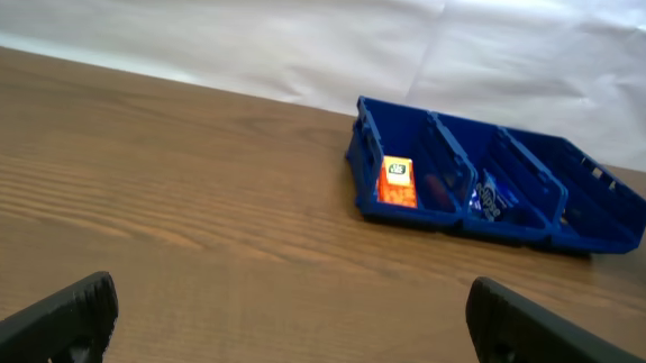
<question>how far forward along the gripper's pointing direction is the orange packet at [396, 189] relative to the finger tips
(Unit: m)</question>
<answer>~0.269 m</answer>
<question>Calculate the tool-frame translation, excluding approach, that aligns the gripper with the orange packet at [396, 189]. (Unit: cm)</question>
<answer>right 10.1 cm, then down 12.2 cm</answer>
